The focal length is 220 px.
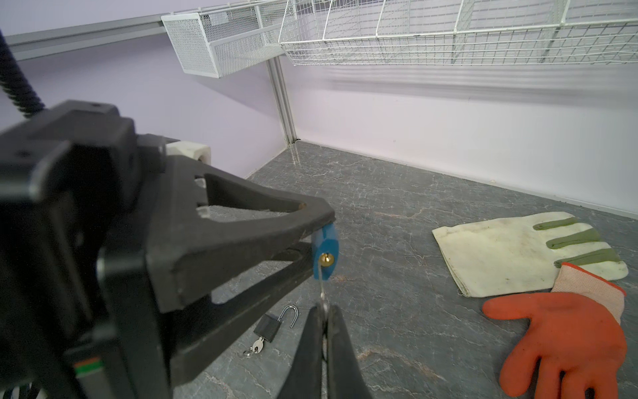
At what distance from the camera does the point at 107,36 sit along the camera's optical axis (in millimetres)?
407

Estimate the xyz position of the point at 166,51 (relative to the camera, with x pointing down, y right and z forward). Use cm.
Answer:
(-29.6, -35.0, 50.1)

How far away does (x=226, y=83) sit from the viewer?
0.628 metres

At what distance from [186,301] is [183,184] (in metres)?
0.041

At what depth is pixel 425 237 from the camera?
435 millimetres

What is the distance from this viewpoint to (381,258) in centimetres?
41.6

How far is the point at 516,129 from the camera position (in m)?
0.465

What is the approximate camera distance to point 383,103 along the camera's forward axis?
1.972ft

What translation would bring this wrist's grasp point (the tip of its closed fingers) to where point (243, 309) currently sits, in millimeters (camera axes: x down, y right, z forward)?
(-5, -31, -2)

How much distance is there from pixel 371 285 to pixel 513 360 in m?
0.189

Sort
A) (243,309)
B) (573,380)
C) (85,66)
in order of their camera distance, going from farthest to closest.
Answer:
1. (85,66)
2. (573,380)
3. (243,309)

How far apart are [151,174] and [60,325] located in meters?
0.048

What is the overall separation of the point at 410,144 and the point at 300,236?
587 mm

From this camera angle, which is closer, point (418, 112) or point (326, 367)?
point (326, 367)

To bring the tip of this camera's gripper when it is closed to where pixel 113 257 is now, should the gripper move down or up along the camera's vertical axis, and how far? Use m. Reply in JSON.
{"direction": "up", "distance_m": 0.036}

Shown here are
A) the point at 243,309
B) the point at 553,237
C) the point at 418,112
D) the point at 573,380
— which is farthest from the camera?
the point at 418,112

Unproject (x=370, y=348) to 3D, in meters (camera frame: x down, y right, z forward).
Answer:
(0.206, 0.067, 0.314)

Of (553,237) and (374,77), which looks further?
(374,77)

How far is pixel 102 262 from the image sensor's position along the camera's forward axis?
53 millimetres

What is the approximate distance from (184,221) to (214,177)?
0.041 meters

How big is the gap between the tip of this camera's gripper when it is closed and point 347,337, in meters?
0.024

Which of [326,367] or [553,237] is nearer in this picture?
[326,367]

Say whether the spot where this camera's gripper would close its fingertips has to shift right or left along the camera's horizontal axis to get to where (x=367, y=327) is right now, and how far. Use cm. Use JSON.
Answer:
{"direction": "right", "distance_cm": 6.9}

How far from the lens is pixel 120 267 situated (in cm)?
5.4

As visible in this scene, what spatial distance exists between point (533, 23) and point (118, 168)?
566 mm

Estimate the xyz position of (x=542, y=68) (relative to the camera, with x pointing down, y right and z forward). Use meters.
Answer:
(-0.208, 0.397, 0.403)

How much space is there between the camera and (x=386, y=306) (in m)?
0.352
